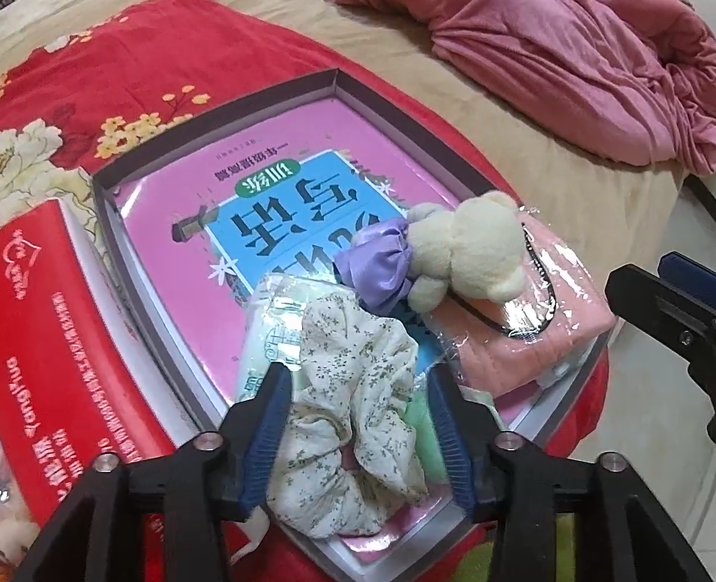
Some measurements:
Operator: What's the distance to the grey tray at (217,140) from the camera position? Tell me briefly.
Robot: Around 251 mm.
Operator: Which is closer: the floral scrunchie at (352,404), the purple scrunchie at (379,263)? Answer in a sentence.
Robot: The floral scrunchie is nearer.
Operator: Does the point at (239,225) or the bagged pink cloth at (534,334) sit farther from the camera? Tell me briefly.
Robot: the point at (239,225)
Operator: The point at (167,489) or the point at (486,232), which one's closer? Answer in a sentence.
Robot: The point at (167,489) is closer.
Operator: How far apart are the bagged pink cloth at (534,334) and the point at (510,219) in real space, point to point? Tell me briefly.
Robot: Somewhere around 60 mm.
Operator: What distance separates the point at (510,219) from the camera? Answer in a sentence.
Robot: I'd estimate 168 mm.
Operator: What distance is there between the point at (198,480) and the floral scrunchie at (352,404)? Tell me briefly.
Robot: Around 80 mm, point to point.
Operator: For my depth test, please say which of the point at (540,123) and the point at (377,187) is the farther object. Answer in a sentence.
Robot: The point at (540,123), it's more distant.
